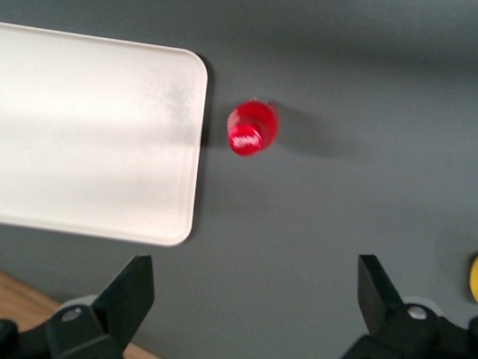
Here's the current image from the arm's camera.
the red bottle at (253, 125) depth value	0.280 m
